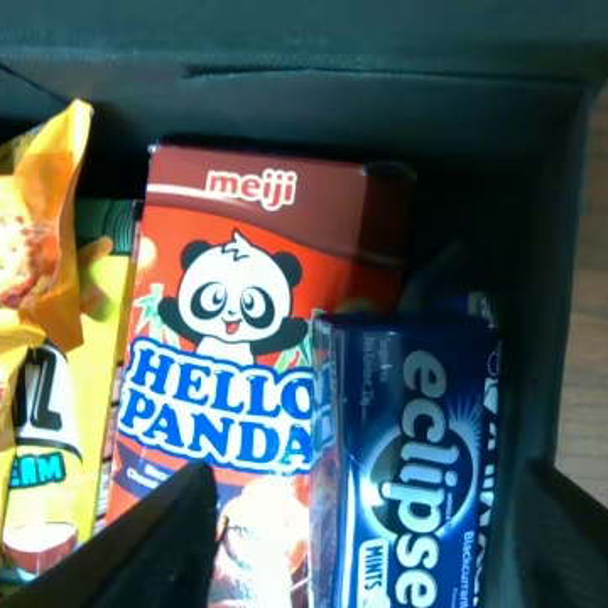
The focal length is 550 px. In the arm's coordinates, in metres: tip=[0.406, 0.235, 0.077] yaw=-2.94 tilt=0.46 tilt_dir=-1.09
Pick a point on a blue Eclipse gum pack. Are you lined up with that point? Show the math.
Blue Eclipse gum pack: pixel (402, 480)
Going straight down, the gripper lands at: (371, 467)
Gap right in the picture ≈ 0.006 m
Gap up in the picture ≈ -0.003 m
Picture right, in the arm's axes = (cos(yaw), sin(yaw)) = (cos(-2.94), sin(-2.94)) = (-0.980, -0.200)
Picture up, in the arm's axes = (-sin(yaw), cos(yaw)) = (0.200, -0.980)
Move = gap right × picture right + gap up × picture up = 0.006 × (-0.980, -0.200) + (-0.003) × (0.200, -0.980) = (-0.006, 0.002) m
Goal = tip + move = (0.406, 0.235) + (-0.006, 0.002) = (0.400, 0.237) m
Distance to move = √((-0.006)² + 0.002²) = 0.006 m
Lined up (within 0.02 m)? 0.006 < 0.02, so yes
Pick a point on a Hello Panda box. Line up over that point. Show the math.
Hello Panda box: pixel (271, 250)
Going straight down, the gripper lands at: (371, 467)
Gap right in the picture ≈ -0.028 m
Gap up in the picture ≈ 0.048 m
Picture right, in the arm's axes = (cos(yaw), sin(yaw)) = (cos(-2.94), sin(-2.94)) = (-0.980, -0.200)
Picture up, in the arm's axes = (-sin(yaw), cos(yaw)) = (0.200, -0.980)
Move = gap right × picture right + gap up × picture up = -0.028 × (-0.980, -0.200) + 0.048 × (0.200, -0.980) = (0.037, -0.041) m
Goal = tip + move = (0.406, 0.235) + (0.037, -0.041) = (0.443, 0.194) m
Distance to move = √(0.037² + (-0.041)²) = 0.055 m
Lined up before the move (within 0.02 m)? 0.055 ≥ 0.02, so no
